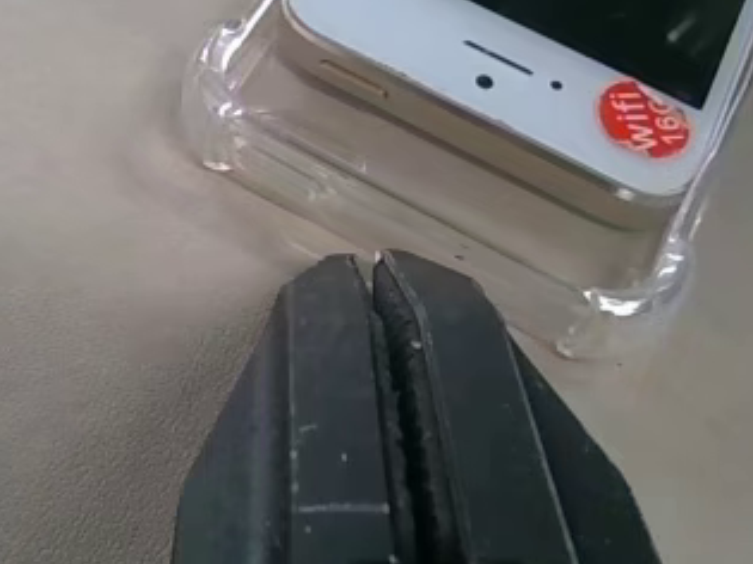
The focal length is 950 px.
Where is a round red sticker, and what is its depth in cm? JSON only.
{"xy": [639, 123], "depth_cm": 10.7}
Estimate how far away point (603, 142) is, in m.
0.10
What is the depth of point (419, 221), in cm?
10.8
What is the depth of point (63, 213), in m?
0.10
